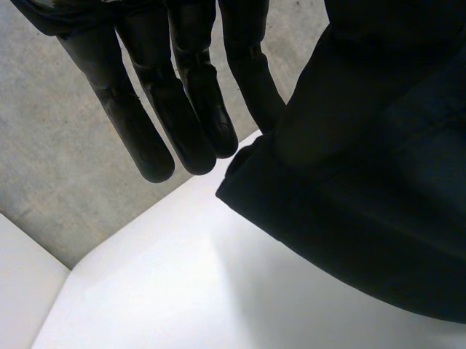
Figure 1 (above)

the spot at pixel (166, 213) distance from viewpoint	50.2 cm.
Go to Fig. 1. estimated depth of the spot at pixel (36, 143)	50.5 cm.
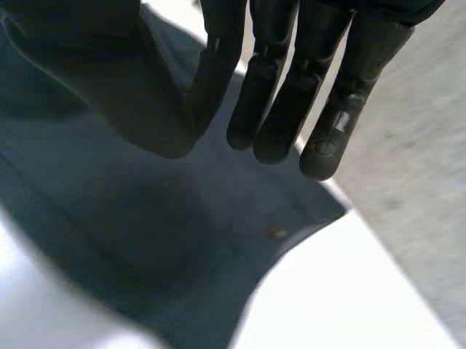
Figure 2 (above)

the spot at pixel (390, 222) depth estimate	59.0 cm.
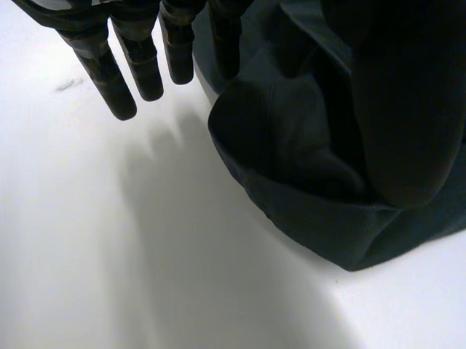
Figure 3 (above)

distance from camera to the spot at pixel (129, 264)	17.8 cm.
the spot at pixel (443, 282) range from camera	15.7 cm.
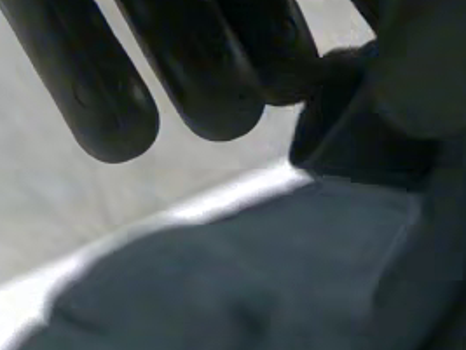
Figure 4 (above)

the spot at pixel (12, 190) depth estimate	66.6 cm.
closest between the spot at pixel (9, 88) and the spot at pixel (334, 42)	The spot at pixel (9, 88).
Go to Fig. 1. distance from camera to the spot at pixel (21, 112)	48.5 cm.
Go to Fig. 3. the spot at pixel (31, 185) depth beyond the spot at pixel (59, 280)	3.1 cm.
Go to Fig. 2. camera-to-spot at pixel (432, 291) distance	55.1 cm.
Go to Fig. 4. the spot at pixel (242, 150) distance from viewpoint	77.7 cm.
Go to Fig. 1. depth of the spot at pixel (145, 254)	41.5 cm.
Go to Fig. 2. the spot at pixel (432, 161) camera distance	54.5 cm.
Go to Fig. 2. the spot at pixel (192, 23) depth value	70.5 cm.
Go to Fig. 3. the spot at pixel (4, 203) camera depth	20.5 cm.
